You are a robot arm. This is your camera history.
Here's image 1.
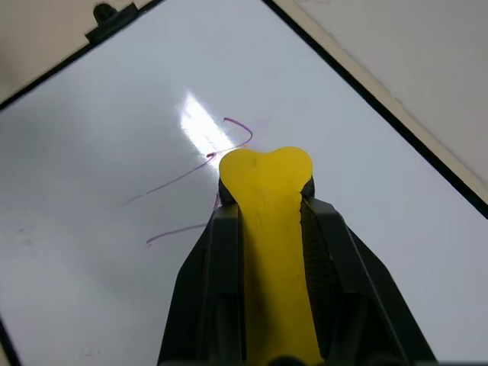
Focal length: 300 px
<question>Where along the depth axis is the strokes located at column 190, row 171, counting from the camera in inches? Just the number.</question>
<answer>5.9</answer>
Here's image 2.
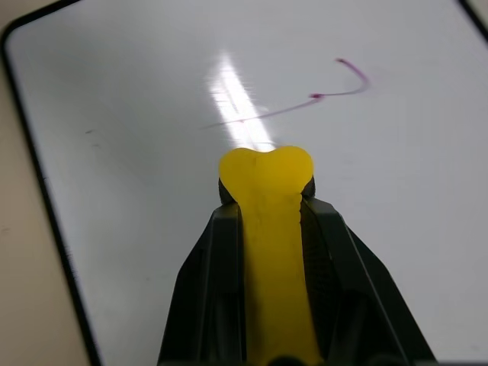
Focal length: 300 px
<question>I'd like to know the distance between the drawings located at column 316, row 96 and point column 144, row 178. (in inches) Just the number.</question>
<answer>3.4</answer>
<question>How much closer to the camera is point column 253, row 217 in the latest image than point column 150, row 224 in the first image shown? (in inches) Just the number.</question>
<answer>2.2</answer>
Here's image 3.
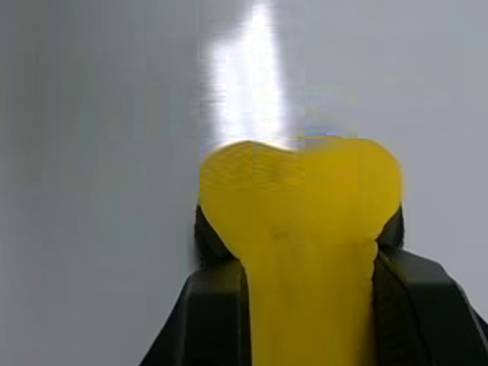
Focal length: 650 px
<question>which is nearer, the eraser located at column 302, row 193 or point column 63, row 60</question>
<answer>eraser located at column 302, row 193</answer>
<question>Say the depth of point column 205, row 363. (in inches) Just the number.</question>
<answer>2.7</answer>
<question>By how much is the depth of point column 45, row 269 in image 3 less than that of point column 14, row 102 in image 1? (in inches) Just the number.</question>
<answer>1.8</answer>
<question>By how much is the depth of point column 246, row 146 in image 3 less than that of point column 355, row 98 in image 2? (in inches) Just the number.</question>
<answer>1.1</answer>
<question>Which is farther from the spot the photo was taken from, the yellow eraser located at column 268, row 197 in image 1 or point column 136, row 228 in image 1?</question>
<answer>point column 136, row 228 in image 1</answer>
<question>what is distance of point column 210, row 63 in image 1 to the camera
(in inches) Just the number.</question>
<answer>6.4</answer>
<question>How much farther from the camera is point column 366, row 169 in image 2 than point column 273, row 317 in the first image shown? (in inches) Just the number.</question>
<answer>1.9</answer>
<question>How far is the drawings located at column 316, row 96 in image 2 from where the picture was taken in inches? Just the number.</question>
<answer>5.4</answer>
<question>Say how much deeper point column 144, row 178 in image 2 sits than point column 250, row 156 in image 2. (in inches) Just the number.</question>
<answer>1.3</answer>
